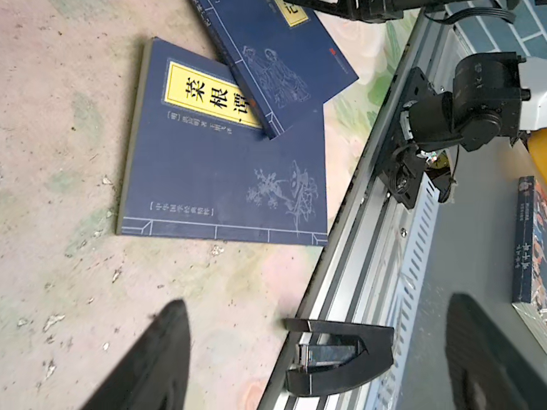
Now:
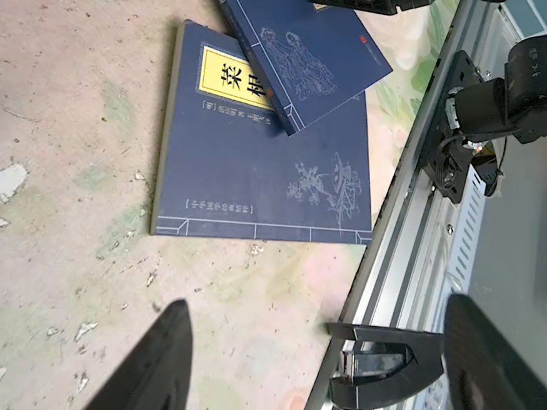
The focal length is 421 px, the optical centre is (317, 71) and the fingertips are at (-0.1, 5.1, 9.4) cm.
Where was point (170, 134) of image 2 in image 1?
[136, 142]
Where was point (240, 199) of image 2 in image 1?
[201, 202]
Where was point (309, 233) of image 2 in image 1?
[267, 234]
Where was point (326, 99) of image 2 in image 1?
[301, 106]
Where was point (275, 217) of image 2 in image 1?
[235, 219]
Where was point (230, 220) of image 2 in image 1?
[192, 221]
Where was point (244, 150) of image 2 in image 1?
[206, 157]
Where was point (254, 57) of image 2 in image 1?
[238, 72]
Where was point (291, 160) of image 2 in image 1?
[251, 166]
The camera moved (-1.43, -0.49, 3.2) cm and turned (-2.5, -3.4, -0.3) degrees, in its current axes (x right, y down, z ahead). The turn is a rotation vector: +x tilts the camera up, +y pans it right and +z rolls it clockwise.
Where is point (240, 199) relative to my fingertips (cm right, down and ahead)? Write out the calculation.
Match in image 1: (201, 202)
Lens distortion: small
Without the rotation = (201, 202) rotated by (2.5, 3.4, 0.3) degrees = (228, 180)
Shift in y = 180 - 199 = -19 px
Pixels from centre = 180 - 71 = 109 px
Depth = (focal length × move down - pixels from centre × move ahead) / shift = (421 × (-0.49) - 109 × 3.2) / (-19) = (-206.29 - 348.8) / (-19) = -555.09 / (-19) = 29.2 cm
Right of the camera ≈ -5.3 cm
Down from the camera ≈ 8.2 cm
Offset = (right, down, depth) - fingertips = (-5.3, 8.2, 29.2) - (-0.1, 5.1, 9.4) = (-5.2, 3.1, 19.8) cm
Between the fingers? no
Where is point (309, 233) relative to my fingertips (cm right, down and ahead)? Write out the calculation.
Match in image 1: (267, 234)
Lens distortion: small
Without the rotation = (267, 234) rotated by (2.5, 3.4, 0.3) degrees = (292, 212)
Shift in y = 212 - 233 = -21 px
Pixels from centre = 212 - 71 = 141 px
Depth = (focal length × move down - pixels from centre × move ahead) / shift = (421 × (-0.49) - 141 × 3.2) / (-21) = (-206.29 - 451.2) / (-21) = -657.49 / (-21) = 31.3 cm
Right of the camera ≈ -0.5 cm
Down from the camera ≈ 11.2 cm
Offset = (right, down, depth) - fingertips = (-0.5, 11.2, 31.3) - (-0.1, 5.1, 9.4) = (-0.4, 6.1, 21.9) cm
Between the fingers? no
